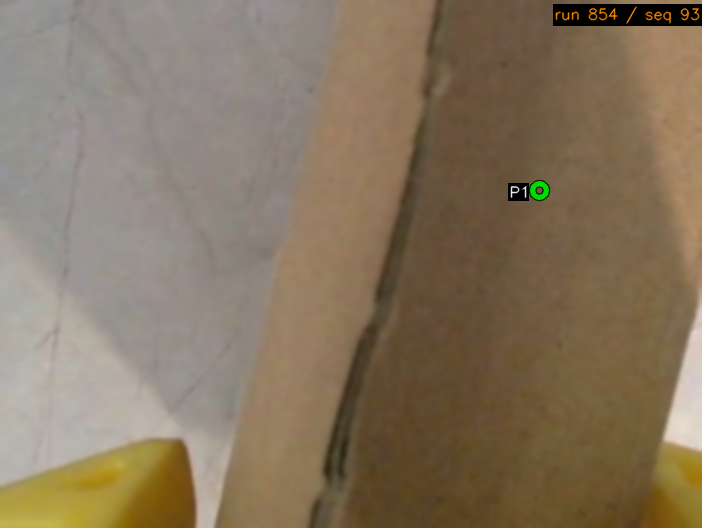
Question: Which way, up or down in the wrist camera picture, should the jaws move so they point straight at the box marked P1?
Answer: up

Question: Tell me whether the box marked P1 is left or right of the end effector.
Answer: right

